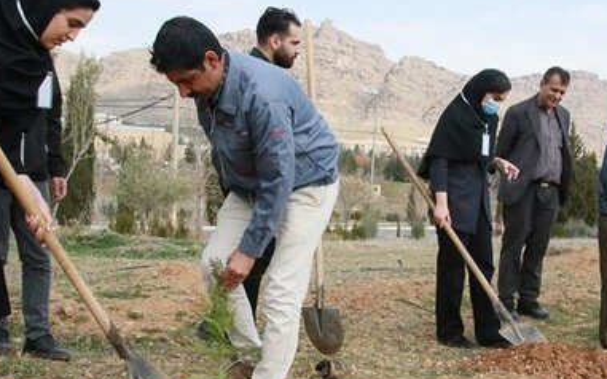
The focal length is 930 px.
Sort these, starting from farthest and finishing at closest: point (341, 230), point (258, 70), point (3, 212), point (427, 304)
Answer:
point (341, 230) → point (427, 304) → point (3, 212) → point (258, 70)

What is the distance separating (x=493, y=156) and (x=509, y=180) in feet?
3.00

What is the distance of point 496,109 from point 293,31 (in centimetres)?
170

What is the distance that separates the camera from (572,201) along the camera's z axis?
84.0 feet

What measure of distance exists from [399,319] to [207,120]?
3.42 m

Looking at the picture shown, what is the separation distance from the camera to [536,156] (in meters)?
7.22

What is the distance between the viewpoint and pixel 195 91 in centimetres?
365

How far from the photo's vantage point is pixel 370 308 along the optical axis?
770 cm

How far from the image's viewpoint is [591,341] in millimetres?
6728

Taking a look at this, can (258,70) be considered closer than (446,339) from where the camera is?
Yes

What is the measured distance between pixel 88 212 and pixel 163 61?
62.4ft

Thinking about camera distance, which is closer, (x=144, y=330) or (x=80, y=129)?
(x=144, y=330)

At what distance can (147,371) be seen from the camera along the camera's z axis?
3.93 meters

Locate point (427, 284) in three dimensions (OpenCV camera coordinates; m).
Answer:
(1.20, 0.92, 8.86)

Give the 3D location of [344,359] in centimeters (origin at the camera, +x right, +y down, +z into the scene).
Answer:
(26, 105, 572)

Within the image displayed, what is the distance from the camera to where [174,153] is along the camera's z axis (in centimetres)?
2492

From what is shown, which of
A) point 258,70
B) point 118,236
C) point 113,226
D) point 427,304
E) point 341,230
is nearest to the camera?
point 258,70

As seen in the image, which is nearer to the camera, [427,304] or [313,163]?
[313,163]

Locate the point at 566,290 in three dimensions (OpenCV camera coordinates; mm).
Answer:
(2604, 1001, 8981)

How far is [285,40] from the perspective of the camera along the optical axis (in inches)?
210

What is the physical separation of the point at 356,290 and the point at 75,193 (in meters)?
14.2

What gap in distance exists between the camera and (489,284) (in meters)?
6.21

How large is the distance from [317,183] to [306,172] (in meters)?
0.08
